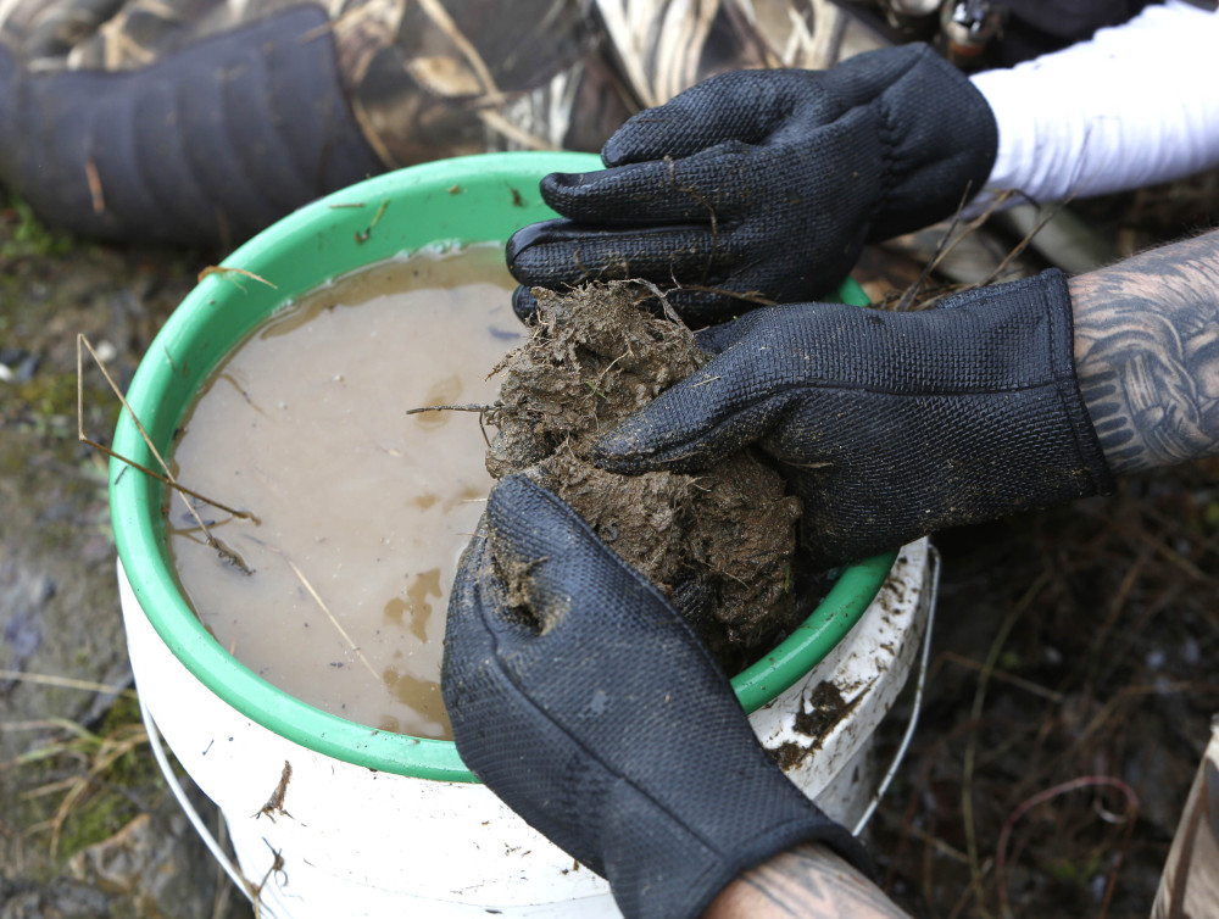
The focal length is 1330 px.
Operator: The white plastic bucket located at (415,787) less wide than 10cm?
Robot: No.
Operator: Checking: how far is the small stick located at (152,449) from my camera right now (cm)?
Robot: 50.6cm from the camera.
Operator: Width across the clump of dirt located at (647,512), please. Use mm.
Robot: It's about 107mm across.
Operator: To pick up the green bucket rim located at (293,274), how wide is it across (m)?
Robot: 0.288m, roughly.
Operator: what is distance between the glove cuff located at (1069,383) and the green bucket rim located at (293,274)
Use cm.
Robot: I get 32.8cm.
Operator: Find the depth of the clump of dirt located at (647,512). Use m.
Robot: About 0.462m.
